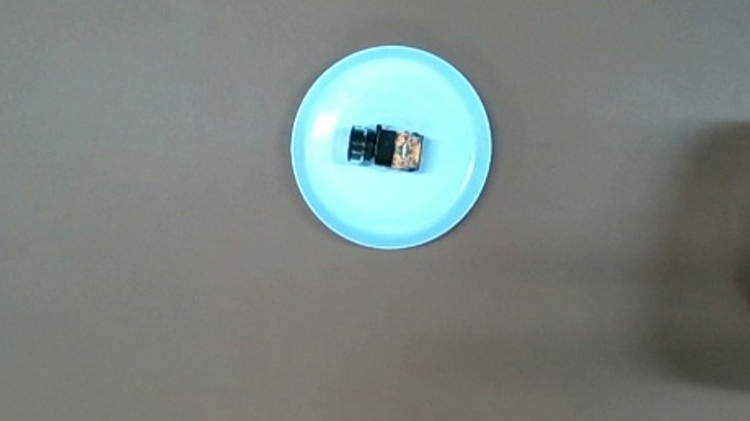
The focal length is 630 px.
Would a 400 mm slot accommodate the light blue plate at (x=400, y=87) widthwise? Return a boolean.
True
